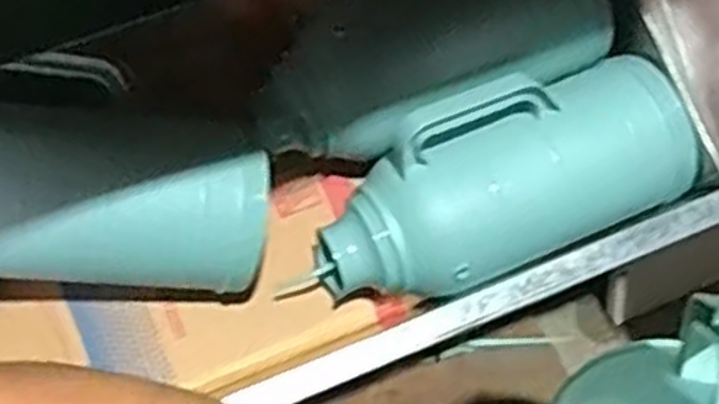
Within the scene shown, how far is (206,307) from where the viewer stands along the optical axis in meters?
0.916

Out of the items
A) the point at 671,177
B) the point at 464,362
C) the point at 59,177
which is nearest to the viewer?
the point at 59,177

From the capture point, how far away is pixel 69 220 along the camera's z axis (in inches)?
29.21

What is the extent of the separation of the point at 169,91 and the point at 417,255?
327mm

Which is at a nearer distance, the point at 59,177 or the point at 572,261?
the point at 59,177

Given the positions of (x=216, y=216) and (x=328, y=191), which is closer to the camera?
(x=216, y=216)

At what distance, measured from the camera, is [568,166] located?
86.3 centimetres

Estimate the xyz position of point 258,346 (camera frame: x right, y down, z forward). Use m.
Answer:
(-0.101, 0.144, 0.914)

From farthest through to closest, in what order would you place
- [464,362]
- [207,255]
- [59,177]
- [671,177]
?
[464,362] > [671,177] > [207,255] > [59,177]

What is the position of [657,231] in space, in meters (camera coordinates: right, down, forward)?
(0.267, 0.026, 0.830)

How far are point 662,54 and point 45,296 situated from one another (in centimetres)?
62.9

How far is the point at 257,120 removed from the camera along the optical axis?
0.875 metres

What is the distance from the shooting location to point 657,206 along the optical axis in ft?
2.903

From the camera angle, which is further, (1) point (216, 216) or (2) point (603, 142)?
(2) point (603, 142)

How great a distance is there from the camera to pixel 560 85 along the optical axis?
0.904 metres

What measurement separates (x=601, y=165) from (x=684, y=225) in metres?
0.093

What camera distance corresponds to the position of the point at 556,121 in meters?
0.861

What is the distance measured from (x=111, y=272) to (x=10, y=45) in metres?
0.332

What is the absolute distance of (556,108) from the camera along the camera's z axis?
0.849 meters

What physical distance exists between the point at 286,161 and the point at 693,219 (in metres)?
0.393

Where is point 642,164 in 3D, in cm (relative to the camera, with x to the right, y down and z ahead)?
(26.9, -3.6, 87.8)

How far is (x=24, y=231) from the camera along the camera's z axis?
0.735 m

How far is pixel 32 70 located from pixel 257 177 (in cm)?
21.3
